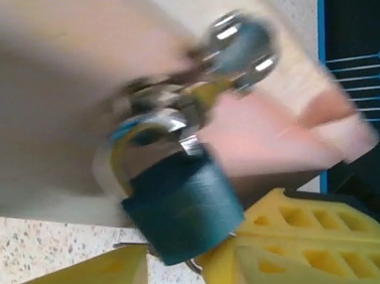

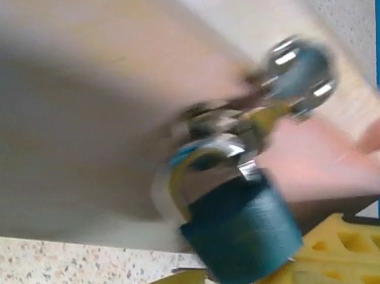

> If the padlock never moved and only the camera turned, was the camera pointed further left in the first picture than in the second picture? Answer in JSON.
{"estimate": "no"}
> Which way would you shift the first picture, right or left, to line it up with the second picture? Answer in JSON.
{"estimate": "right"}
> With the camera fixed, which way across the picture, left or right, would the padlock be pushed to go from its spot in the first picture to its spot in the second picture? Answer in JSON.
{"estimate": "right"}
